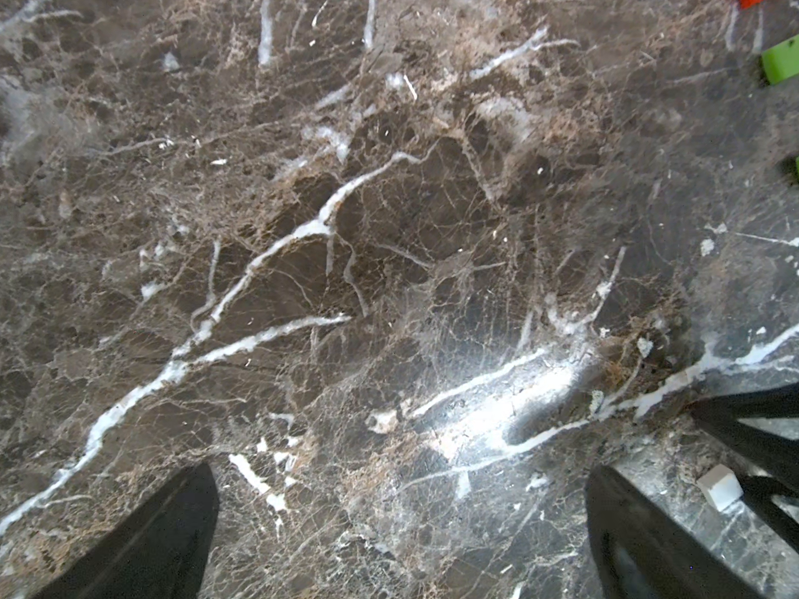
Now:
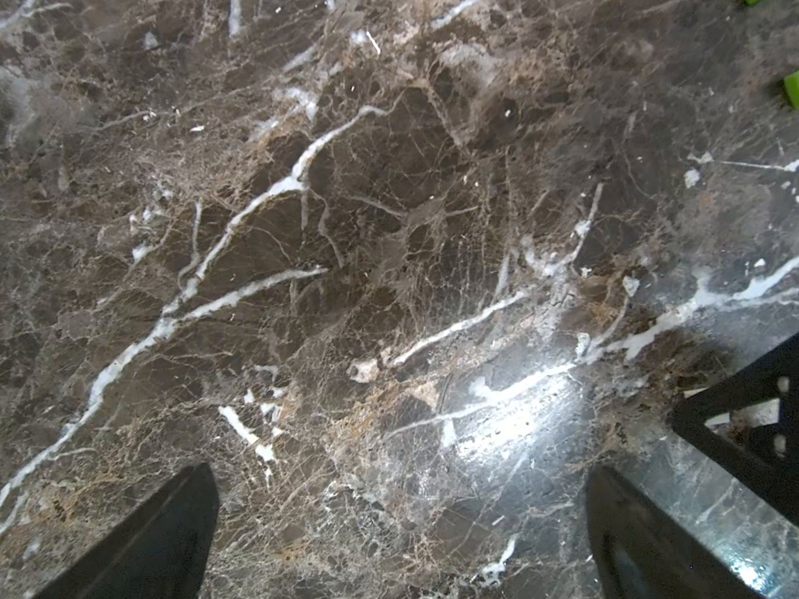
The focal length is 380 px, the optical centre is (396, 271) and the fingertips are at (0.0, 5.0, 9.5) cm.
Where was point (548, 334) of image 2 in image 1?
[564, 391]
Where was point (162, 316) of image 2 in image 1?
[172, 359]
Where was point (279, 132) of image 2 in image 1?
[307, 172]
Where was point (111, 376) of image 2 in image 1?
[112, 420]
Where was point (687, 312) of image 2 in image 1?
[693, 374]
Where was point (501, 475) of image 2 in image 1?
[512, 526]
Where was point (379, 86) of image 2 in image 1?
[414, 133]
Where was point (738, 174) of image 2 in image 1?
[748, 246]
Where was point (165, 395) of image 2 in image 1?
[172, 441]
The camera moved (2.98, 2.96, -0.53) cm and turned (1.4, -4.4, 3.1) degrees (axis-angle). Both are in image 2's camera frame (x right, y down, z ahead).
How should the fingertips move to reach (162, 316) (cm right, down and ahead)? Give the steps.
In image 1: (172, 359)
Lens distortion: small
With the camera's turn undone = (172, 359) rotated by (-1.4, 4.4, -3.1) degrees = (214, 376)
Disparity in y = 376 − 316 = 60 px
Pixels from centre = 376 − 271 = 105 px
Depth = (focal length × move down − pixels from centre × move ahead) ÷ disparity = (380 × 2.96 − 105 × (-0.53)) ÷ 60 = (1124.8 − (-55.65)) ÷ 60 = 1180.45 ÷ 60 = 19.7 cm
Right of the camera = (x − centre x) × depth ÷ focal length = (162 − 396) × 19.7 ÷ 380 = -12.1 cm
Down from the camera = (y − centre y) × depth ÷ focal length = (316 − 271) × 19.7 ÷ 380 = 2.3 cm
From the fingertips = (right, down, depth) − fingertips = (-12.1, 2.3, 19.7) − (0.0, 5.0, 9.5) = (-12.1, -2.7, 10.2) cm
Would the fingertips close on that exact spot? no
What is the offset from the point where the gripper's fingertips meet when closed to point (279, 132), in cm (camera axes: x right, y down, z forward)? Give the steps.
In image 1: (307, 172)
Lens distortion: small
With the camera's turn undone = (307, 172) rotated by (-1.4, 4.4, -3.1) degrees = (333, 187)
Disparity in y = 187 − 132 = 55 px
Pixels from centre = 187 − 271 = -84 px
Depth = (focal length × move down − pixels from centre × move ahead) ÷ disparity = (380 × 2.96 − (-84) × (-0.53)) ÷ 55 = (1124.8 − 44.52) ÷ 55 = 1080.28 ÷ 55 = 19.6 cm
Right of the camera ≈ -6.1 cm
Down from the camera ≈ -6.7 cm
From the fingertips = (right, down, depth) − fingertips = (-6.1, -6.7, 19.6) − (0.0, 5.0, 9.5) = (-6.1, -11.7, 10.1) cm
Would the fingertips close on that exact spot? no
